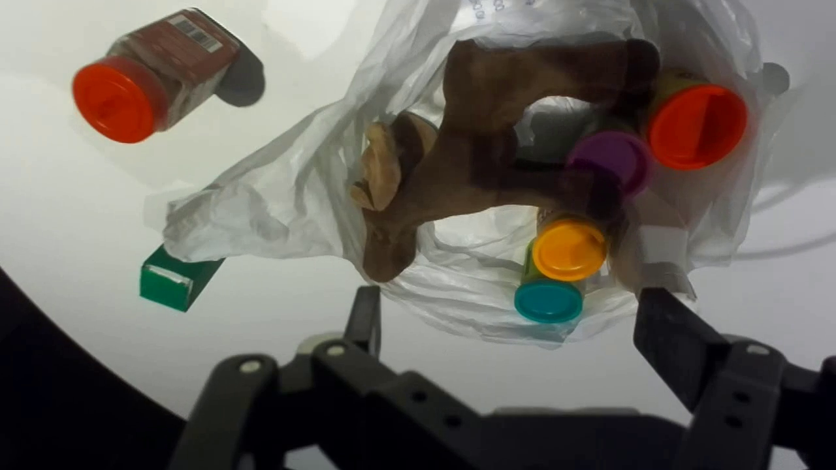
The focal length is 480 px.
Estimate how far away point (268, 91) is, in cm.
35.4
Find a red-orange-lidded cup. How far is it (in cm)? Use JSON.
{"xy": [697, 128], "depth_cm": 28.2}
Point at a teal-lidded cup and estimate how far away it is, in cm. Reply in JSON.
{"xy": [548, 301], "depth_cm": 36.7}
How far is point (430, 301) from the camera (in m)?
0.383
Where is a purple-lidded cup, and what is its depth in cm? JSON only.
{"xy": [614, 153], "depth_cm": 29.6}
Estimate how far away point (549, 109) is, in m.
0.332
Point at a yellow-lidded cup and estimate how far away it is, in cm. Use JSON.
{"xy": [569, 250], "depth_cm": 34.2}
